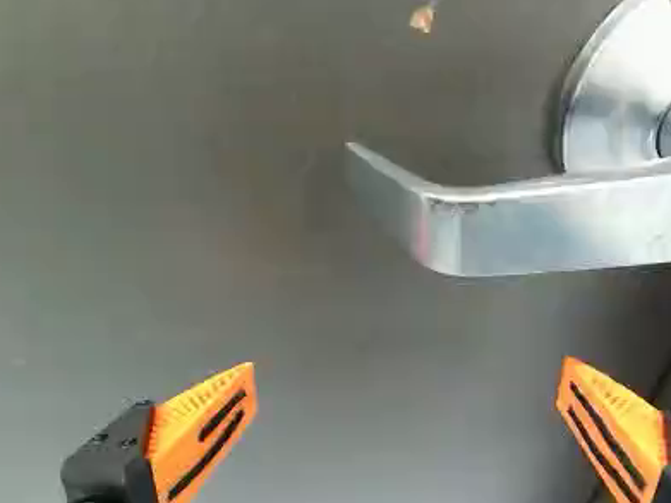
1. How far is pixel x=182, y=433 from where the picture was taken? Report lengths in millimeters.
That's 140mm.
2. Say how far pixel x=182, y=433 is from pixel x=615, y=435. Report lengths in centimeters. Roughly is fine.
14cm
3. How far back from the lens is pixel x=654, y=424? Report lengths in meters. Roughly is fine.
Estimated at 0.11m.
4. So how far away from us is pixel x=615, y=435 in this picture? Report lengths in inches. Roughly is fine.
5in, roughly.
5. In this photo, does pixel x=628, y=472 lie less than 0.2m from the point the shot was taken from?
Yes
